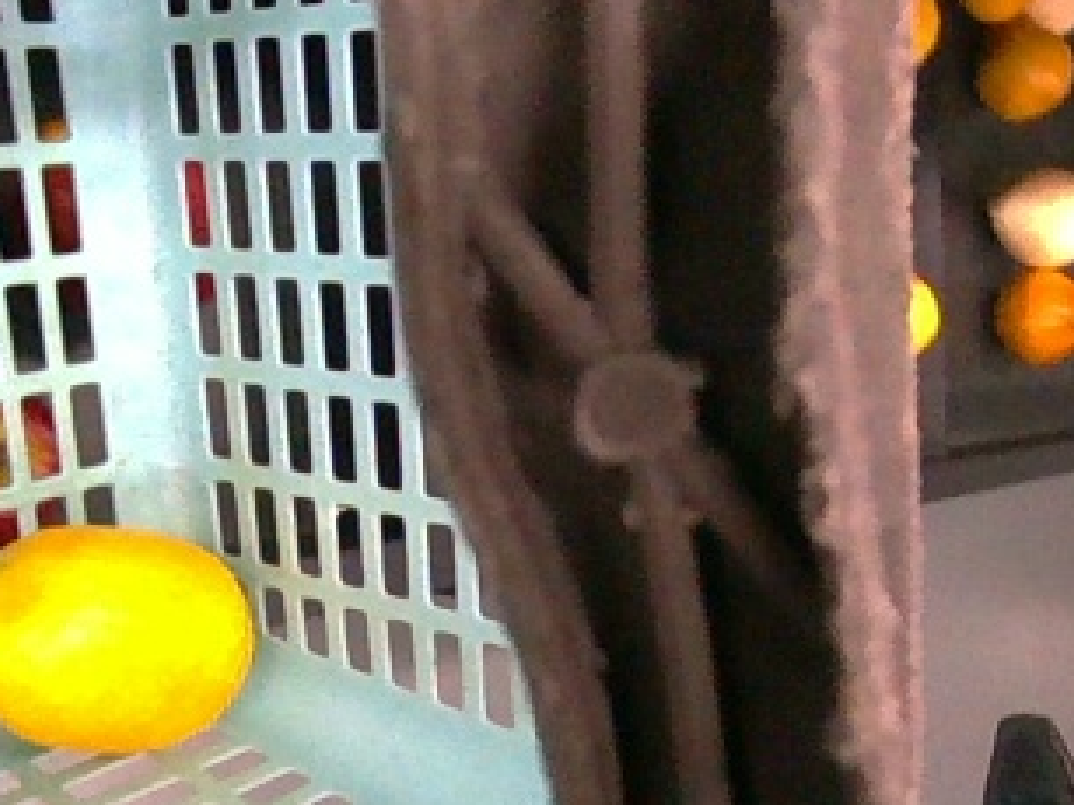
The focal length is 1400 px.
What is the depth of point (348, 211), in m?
0.319
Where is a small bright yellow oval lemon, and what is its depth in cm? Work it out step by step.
Pixel: (106, 642)
Edge pixels: (88, 746), (103, 530)
Size in pixels = √((103 - 88)² + (746 - 530)²) = 217 px
True size ≈ 5.2 cm
Distance = focal length · true size / size in pixels = 1400 · 5.2 / 217 = 33.5 cm
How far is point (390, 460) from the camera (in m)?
0.332
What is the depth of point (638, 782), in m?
0.076
